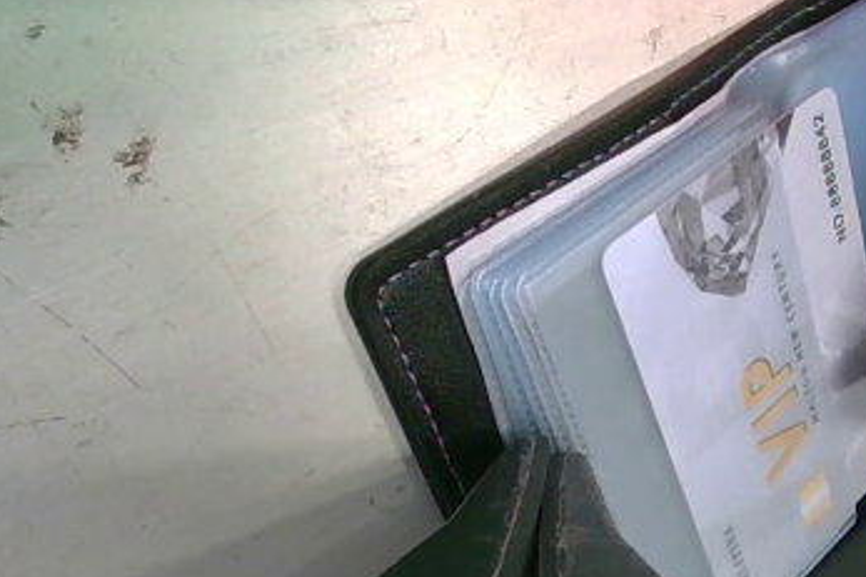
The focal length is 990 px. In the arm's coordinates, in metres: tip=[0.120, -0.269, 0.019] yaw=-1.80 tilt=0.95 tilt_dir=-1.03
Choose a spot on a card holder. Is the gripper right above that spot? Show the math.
Card holder: at (398, 293)
Spot straight below the gripper: (519, 458)
Gap right in the picture ≈ -0.023 m
Gap up in the picture ≈ 0.031 m
Picture right, in the arm's axes = (cos(yaw), sin(yaw)) = (cos(-1.80), sin(-1.80)) = (-0.227, -0.974)
Picture up, in the arm's axes = (-sin(yaw), cos(yaw)) = (0.974, -0.227)
Move = gap right · picture right + gap up · picture up = -0.023 · (-0.227, -0.974) + 0.031 · (0.974, -0.227) = (0.035, 0.015) m
Goal = tip + move = (0.120, -0.269) + (0.035, 0.015) = (0.155, -0.254) m
Distance to move = √(0.035² + 0.015²) = 0.038 m
Lined up (within 0.02 m)? 0.038 ≥ 0.02, so no
